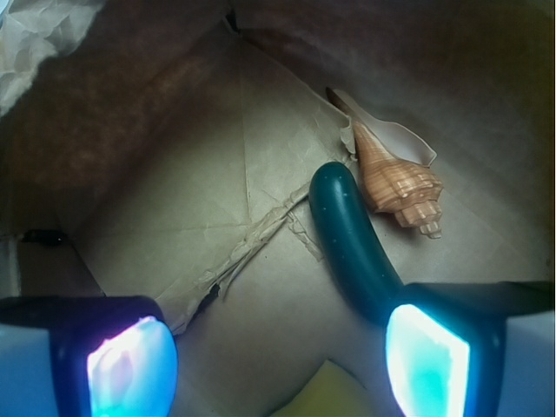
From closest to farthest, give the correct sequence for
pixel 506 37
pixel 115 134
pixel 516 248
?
1. pixel 506 37
2. pixel 516 248
3. pixel 115 134

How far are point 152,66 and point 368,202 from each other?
121mm

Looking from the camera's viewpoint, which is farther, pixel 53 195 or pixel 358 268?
pixel 53 195

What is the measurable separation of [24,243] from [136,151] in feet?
0.236

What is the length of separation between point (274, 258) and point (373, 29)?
109mm

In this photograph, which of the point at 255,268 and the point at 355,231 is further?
the point at 255,268

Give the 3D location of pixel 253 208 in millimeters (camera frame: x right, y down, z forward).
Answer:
(-6, -2, 142)

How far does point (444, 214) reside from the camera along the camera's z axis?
13.0 cm

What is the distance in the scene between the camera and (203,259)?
142 mm

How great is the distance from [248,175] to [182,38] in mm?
72

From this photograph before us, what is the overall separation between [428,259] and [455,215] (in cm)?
2.4

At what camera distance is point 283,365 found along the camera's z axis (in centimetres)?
13.3

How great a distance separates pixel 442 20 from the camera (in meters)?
0.096

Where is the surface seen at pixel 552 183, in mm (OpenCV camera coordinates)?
(125, -13, 110)

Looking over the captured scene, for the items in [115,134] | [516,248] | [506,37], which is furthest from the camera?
[115,134]

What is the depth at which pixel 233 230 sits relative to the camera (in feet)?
0.465

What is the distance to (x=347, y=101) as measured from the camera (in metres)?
0.138

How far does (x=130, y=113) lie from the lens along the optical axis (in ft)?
0.486

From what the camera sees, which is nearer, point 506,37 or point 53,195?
point 506,37

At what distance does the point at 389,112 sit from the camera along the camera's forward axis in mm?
136

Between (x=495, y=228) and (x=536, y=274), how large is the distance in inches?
1.14

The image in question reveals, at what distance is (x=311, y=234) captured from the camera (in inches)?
5.37

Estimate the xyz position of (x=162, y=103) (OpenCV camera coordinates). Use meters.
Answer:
(-0.055, -0.059, 0.154)
